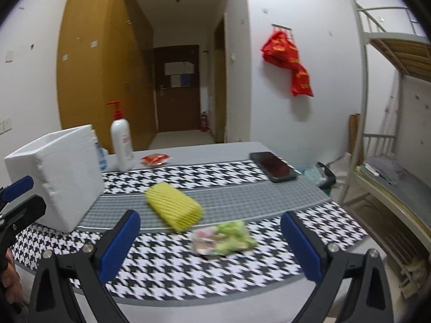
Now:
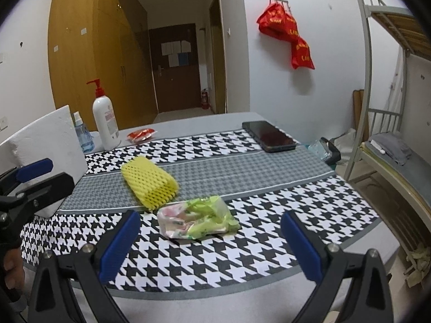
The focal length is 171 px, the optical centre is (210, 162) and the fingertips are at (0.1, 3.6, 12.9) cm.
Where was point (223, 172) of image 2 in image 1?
[238, 199]
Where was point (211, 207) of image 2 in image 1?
[237, 229]
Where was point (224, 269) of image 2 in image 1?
[247, 277]
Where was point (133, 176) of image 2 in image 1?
[160, 201]
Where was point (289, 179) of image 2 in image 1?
[292, 206]
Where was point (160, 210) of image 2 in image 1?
[192, 232]
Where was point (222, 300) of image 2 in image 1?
[248, 301]
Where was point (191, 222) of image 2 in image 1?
[219, 241]
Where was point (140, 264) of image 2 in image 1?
[176, 277]
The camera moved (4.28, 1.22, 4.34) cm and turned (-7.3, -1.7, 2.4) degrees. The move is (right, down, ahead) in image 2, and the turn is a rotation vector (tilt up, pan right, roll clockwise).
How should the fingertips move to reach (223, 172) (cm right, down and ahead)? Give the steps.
Match in image 1: (238, 199)
Lens distortion: small
Corrected for the turn = (238, 199) rotated by (7.3, 1.7, -2.4) degrees = (244, 176)
Parallax in x = 244 - 223 = 21 px
Pixels from centre = 244 - 210 = 34 px
Depth = (focal length * move right - pixels from centre * move ahead) / parallax = (171 * 4.28 - 34 * 4.34) / 21 = (731.88 - 147.56) / 21 = 584.32 / 21 = 27.8 cm
Right of the camera ~ 2.2 cm
Down from the camera ~ 1.5 cm
Offset = (right, down, depth) - fingertips = (2.2, 1.5, 27.8) - (0.1, 3.6, 12.9) = (2.1, -2.1, 14.9) cm
Between the fingers? no
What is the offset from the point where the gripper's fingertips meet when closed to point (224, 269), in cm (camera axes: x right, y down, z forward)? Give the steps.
Match in image 1: (247, 277)
Lens distortion: too large to triangulate
Depth ~ 14.2 cm
Right of the camera ~ 1.4 cm
Down from the camera ~ 10.3 cm
Offset = (right, down, depth) - fingertips = (1.4, 10.3, 14.2) - (0.1, 3.6, 12.9) = (1.3, 6.7, 1.3) cm
Between the fingers? no
